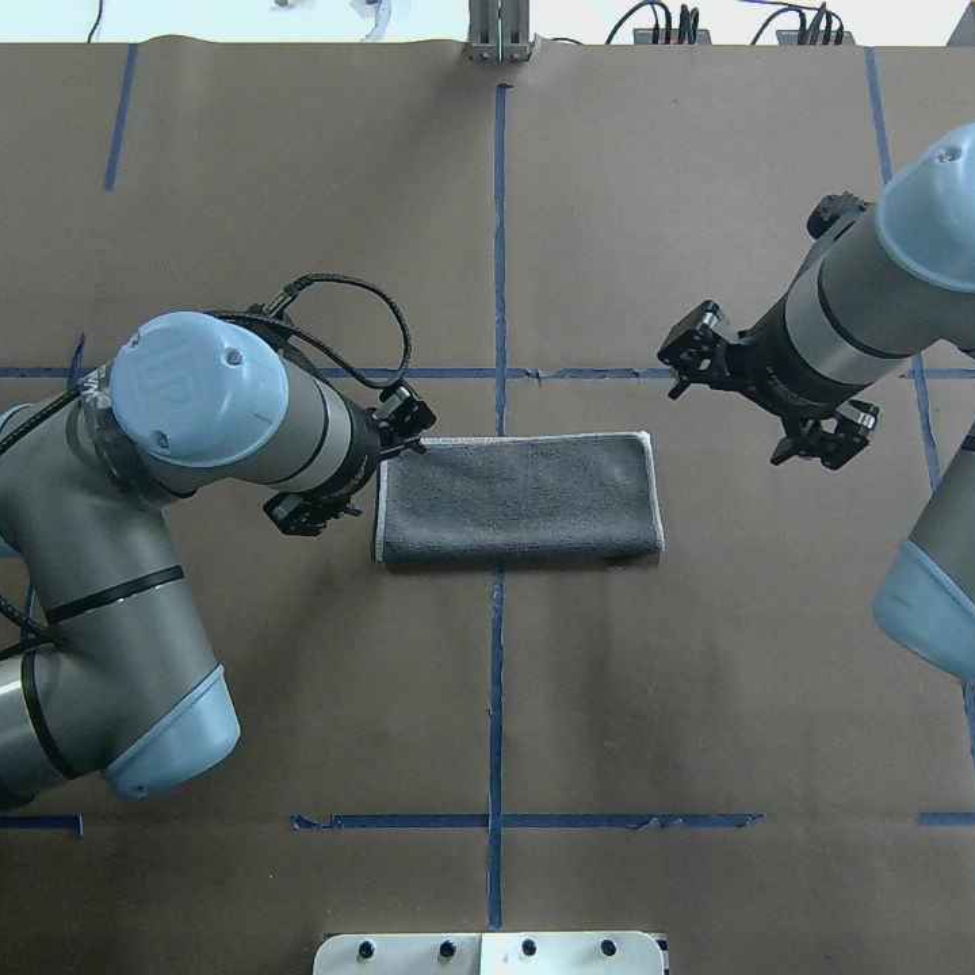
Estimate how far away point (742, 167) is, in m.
0.986
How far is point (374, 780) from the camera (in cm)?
76.6
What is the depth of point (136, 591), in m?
0.505
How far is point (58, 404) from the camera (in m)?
0.503
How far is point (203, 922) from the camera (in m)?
0.730
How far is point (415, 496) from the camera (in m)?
0.846
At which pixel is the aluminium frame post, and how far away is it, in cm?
(499, 30), 99.2 cm
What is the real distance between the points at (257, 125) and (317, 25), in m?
0.278
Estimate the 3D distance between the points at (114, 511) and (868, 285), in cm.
40.9
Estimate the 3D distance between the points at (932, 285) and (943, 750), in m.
0.486
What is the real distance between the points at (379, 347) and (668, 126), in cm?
39.5
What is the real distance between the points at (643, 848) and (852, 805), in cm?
17.3
